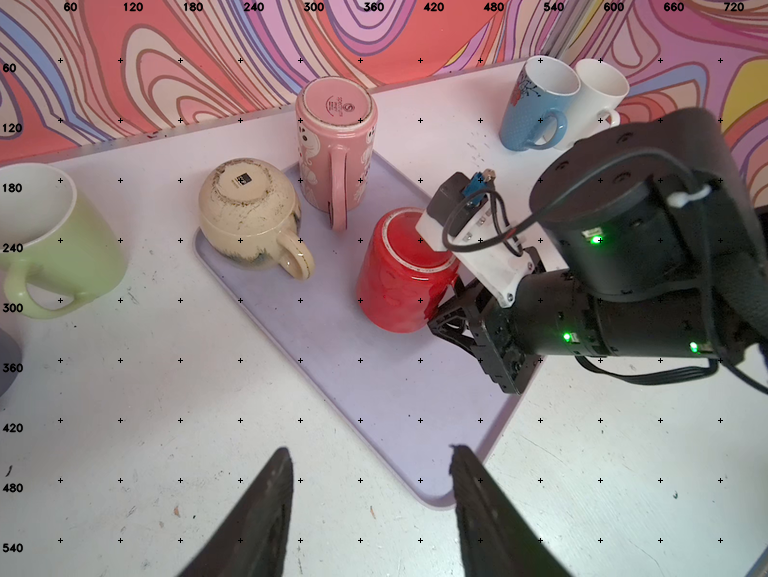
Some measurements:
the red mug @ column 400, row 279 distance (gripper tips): 186 mm.
